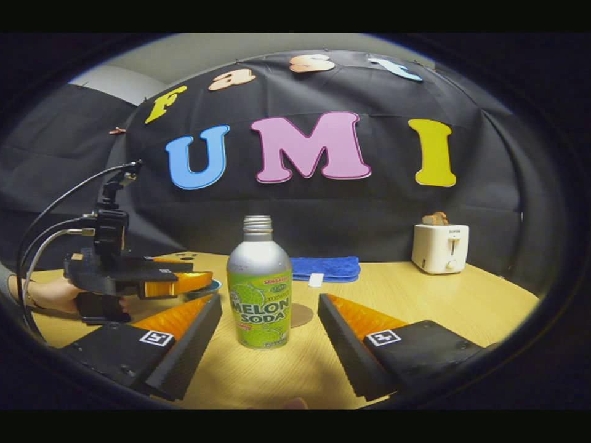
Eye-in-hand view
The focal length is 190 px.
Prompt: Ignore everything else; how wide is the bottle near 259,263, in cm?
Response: 6.3 cm

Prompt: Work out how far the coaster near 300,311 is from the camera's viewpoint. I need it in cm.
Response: 28.3 cm

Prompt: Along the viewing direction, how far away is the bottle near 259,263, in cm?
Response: 16.9 cm

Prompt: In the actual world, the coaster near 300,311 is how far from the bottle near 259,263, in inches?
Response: 6.8 in

